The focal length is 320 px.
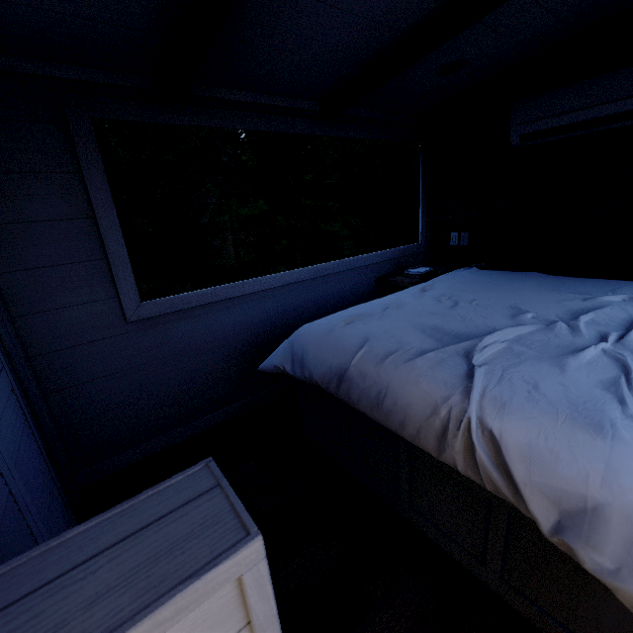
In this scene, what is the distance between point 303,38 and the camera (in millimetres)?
1618

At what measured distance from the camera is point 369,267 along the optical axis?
119 inches

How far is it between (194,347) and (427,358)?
155cm

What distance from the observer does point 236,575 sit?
0.43 meters

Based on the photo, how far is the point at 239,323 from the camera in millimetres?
2328

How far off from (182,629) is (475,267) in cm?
301

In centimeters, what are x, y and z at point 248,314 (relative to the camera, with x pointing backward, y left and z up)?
(-236, 50, 2)

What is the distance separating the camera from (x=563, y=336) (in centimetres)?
138

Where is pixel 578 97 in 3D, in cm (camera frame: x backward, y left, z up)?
(-215, -177, 149)

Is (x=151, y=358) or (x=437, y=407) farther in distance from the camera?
(x=151, y=358)

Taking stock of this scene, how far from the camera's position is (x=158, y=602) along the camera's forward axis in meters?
0.37

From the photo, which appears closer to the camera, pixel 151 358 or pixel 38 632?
pixel 38 632

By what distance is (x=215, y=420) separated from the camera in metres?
2.34

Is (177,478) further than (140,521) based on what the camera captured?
Yes

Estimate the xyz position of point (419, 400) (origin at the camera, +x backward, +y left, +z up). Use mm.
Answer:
(-1181, -386, -312)

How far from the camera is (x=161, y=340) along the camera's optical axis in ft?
6.63

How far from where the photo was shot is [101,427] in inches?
75.1

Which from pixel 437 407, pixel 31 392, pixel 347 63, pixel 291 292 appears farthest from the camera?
pixel 291 292

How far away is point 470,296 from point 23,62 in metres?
2.61

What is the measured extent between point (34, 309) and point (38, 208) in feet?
1.65

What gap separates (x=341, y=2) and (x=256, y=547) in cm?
200

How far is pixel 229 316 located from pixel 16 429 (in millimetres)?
1273

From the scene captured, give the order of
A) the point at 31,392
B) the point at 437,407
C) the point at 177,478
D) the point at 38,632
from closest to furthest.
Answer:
the point at 38,632 < the point at 177,478 < the point at 437,407 < the point at 31,392
